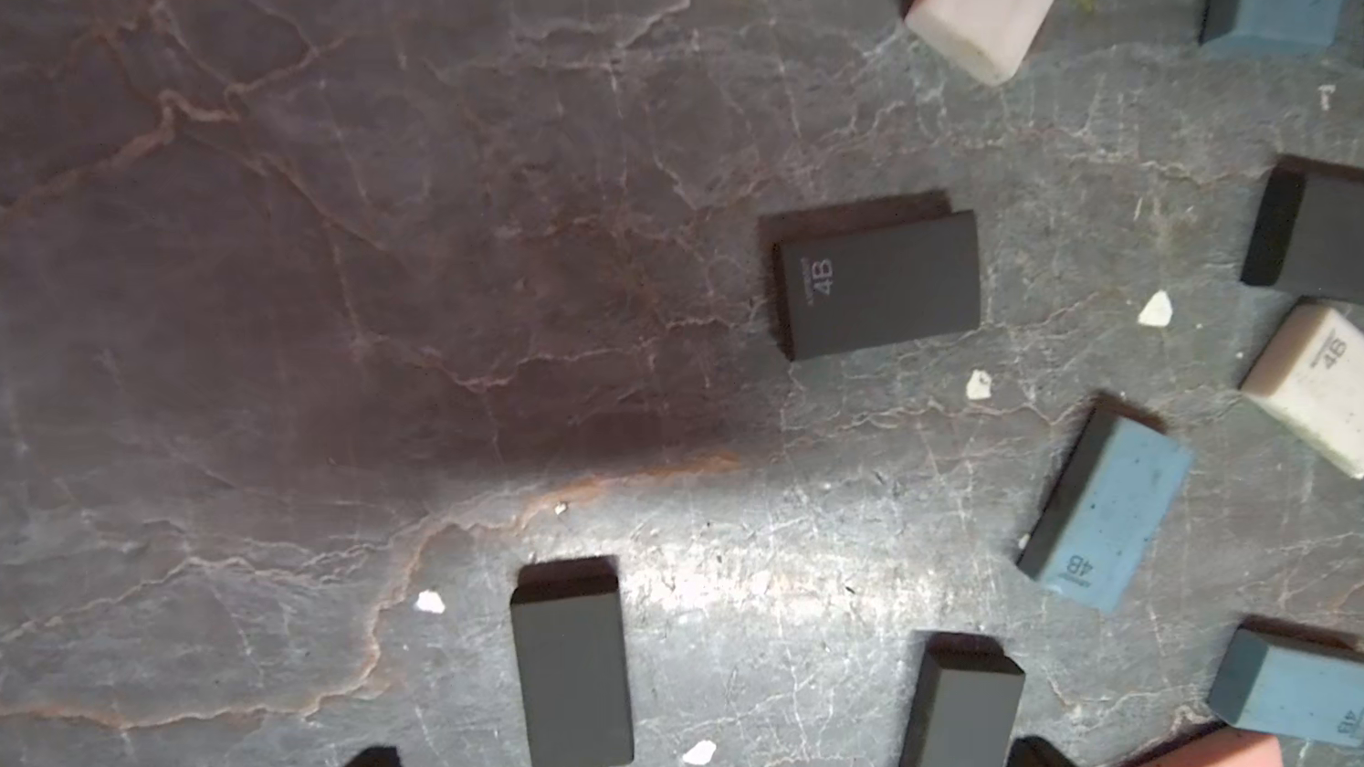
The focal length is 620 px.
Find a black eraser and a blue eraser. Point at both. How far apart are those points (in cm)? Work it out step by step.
Black eraser: at (877, 283), depth ≈ 13.5 cm
Blue eraser: at (1106, 511), depth ≈ 15.3 cm
Offset in the image plane ≈ 7.9 cm
Depth offset = 15.3 − 13.5 = 1.8 cm
Distance = √(offset in the image plane² + depth offset²) = √(7.9² + 1.8²) = 8.1 cm
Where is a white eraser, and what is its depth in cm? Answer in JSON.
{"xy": [1341, 388], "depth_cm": 15.4}
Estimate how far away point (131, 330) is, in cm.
12.9
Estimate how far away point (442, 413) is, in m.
0.140
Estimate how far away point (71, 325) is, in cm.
12.7
